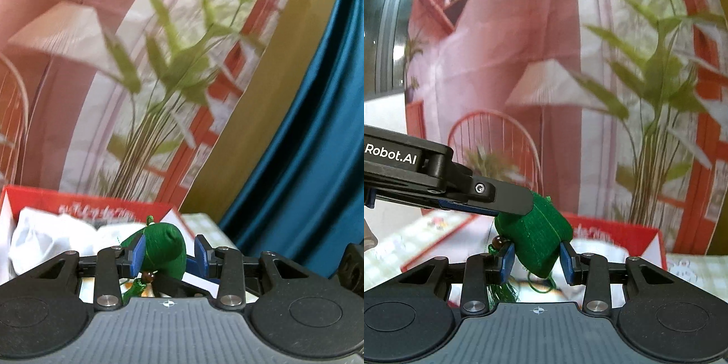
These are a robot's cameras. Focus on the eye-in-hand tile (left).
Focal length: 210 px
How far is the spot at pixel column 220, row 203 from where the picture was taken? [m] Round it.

Relative to the camera, the spot at pixel column 220, row 203 sits at a depth of 0.86 m.

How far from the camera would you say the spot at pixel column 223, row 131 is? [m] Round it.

Looking through the camera, the spot at pixel column 223, row 131 is about 0.68 m away.

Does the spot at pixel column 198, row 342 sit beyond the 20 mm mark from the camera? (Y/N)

Y

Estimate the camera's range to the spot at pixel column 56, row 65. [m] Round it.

The z-distance from the camera to the spot at pixel column 56, row 65 is 0.37 m.

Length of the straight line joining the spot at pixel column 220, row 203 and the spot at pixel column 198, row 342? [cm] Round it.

The distance from the spot at pixel column 220, row 203 to the spot at pixel column 198, row 342 is 84 cm.

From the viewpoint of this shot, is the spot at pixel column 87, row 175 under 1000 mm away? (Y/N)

Y

